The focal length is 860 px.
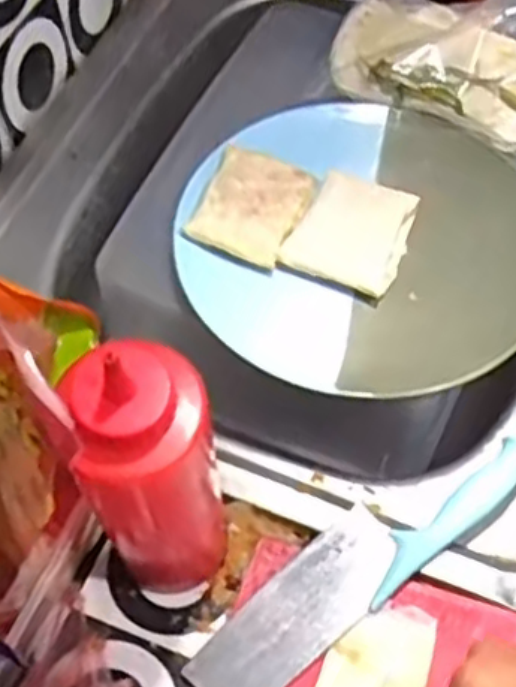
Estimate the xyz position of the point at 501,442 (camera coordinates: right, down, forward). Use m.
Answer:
(0.166, 0.067, 0.572)

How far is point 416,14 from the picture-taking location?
2.509ft

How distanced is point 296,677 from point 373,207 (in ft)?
1.075

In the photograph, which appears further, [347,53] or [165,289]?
[347,53]

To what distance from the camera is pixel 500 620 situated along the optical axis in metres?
0.523

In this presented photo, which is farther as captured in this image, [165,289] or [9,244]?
[9,244]

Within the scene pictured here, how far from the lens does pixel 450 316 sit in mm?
591

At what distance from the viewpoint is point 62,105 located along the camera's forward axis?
72.9cm

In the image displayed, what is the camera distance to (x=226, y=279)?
611 millimetres

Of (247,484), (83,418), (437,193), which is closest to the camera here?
(83,418)

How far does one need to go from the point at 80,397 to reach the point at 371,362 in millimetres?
249

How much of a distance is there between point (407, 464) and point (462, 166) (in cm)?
22.7

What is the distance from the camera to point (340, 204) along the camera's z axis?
62.1 cm

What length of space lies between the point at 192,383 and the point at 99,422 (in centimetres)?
4.9

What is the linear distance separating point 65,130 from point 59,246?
3.95 inches

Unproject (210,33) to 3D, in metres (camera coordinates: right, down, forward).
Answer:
(-0.042, -0.278, 0.822)

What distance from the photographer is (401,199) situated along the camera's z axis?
0.627 meters

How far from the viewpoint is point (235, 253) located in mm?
605

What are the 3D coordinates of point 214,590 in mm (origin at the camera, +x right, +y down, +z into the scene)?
(-28, 160, 546)

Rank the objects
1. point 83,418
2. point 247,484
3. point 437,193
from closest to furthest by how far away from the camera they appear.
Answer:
point 83,418 → point 247,484 → point 437,193

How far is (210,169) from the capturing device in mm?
633

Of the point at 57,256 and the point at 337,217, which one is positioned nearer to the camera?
the point at 337,217

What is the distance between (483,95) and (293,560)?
388 mm
